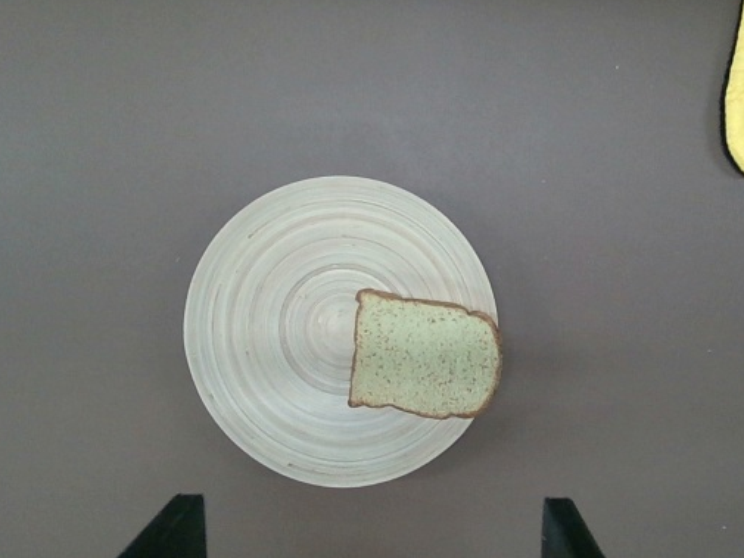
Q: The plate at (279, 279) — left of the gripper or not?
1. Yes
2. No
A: 1
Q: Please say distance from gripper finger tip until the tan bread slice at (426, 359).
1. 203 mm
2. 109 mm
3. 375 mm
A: 3
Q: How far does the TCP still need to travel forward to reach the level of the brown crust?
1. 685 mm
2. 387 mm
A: 2
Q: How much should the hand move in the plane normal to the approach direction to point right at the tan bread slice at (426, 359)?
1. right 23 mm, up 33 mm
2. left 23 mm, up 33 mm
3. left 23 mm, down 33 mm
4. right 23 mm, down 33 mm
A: 4
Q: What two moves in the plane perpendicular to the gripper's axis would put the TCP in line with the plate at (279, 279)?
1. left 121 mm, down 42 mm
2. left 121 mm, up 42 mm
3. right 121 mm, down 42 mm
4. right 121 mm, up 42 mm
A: 2
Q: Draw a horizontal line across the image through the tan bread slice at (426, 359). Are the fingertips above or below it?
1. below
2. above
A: 1
